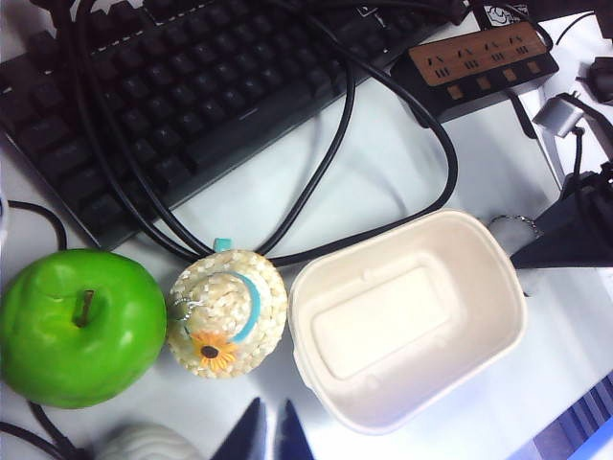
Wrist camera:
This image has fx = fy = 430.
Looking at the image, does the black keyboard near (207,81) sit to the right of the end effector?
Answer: no
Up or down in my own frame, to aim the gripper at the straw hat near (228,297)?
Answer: Go down.
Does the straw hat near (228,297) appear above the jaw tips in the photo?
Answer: Yes.
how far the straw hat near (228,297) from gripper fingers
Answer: My estimate: 14 centimeters.
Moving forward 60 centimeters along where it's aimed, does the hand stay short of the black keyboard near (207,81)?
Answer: no
